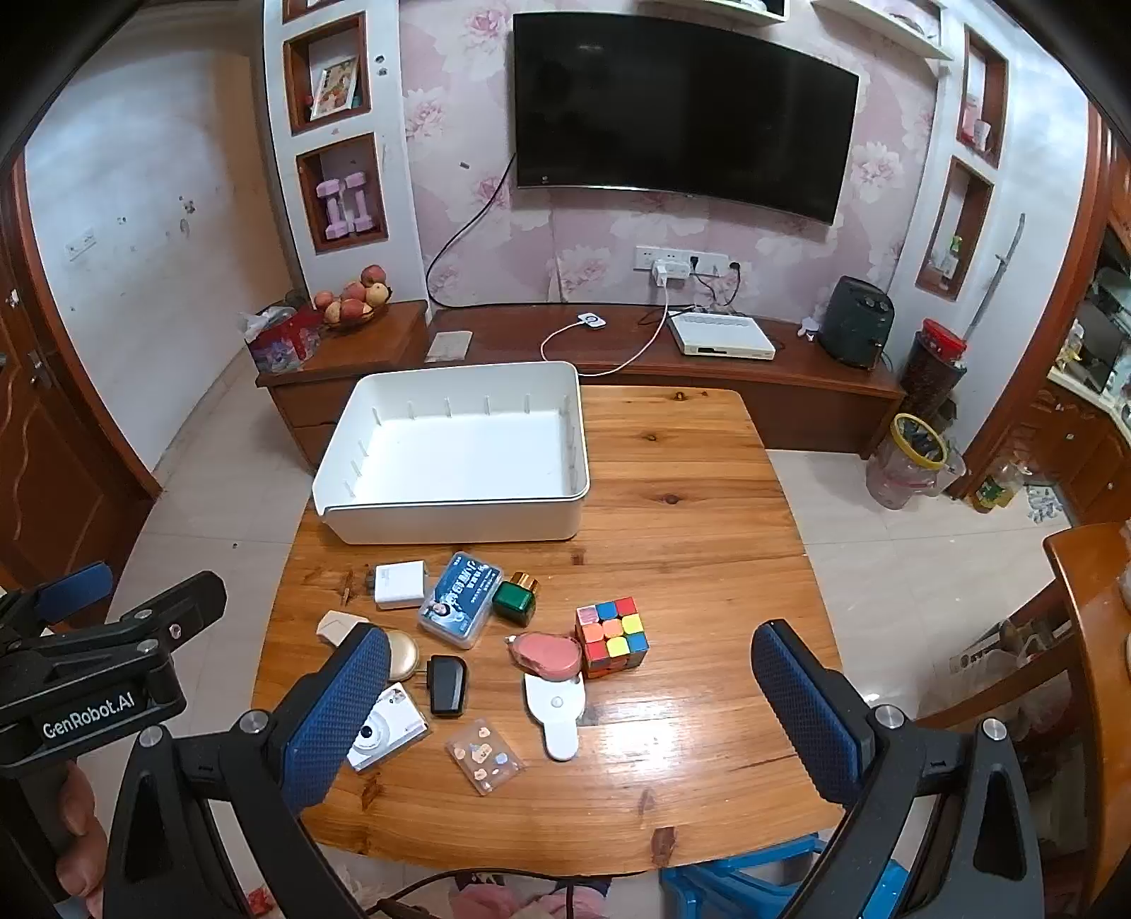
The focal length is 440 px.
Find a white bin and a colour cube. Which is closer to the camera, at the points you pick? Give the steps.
White bin: at (437, 454), depth: about 56.6 cm
Colour cube: at (610, 630), depth: about 36.5 cm
Compare the depths: 36.5 < 56.6
Answer: colour cube
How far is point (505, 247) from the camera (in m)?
1.259
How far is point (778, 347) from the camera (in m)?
1.311
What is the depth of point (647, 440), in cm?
59.0
